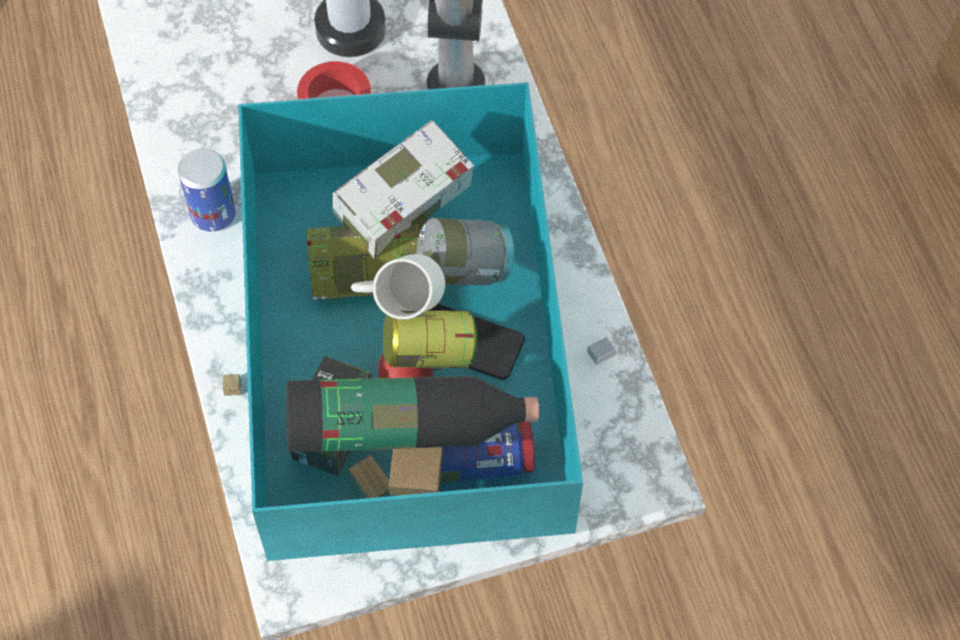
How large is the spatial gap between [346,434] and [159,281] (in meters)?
1.312

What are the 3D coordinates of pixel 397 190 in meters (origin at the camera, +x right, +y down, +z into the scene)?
(-0.111, -0.174, 2.244)

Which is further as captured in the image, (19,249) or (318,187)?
(19,249)

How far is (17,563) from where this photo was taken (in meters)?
2.954

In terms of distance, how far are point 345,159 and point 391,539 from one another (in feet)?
1.958

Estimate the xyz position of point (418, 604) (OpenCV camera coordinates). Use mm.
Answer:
(-108, 499, 2922)

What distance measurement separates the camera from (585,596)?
9.614ft

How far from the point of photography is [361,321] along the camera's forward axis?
231.0 cm

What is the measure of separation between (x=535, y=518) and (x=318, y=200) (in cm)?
60.0

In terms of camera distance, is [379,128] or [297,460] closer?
[297,460]

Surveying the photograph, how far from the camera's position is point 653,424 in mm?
2241

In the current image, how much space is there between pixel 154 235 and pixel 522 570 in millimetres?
995

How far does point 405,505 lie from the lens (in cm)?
202.6

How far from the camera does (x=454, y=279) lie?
2220mm

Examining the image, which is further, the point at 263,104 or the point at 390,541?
the point at 263,104

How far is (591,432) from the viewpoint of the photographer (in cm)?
223.5

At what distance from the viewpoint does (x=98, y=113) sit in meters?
3.417
